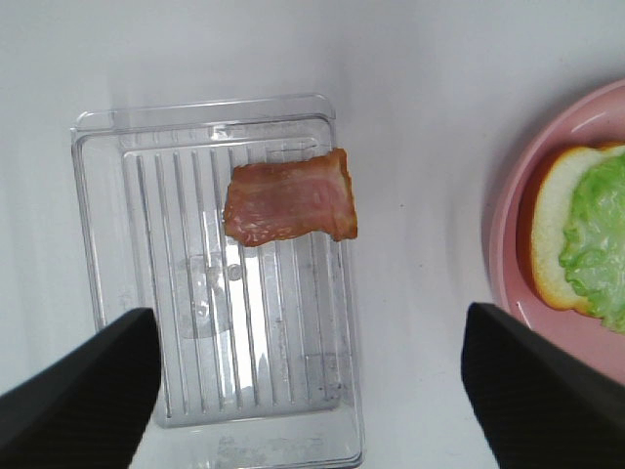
Query: Give the vector from the gripper fingertips to the bacon strip in cm, in the camera frame with x forward, y right, z down.
Result: (16.6, -1.9, -3.9)
Query: In cm, what are the coordinates of the lettuce in a camera-aligned frame (x forward, y right, z down) whose origin is the gripper's fingertip point?
Result: (15.5, 15.9, -0.6)
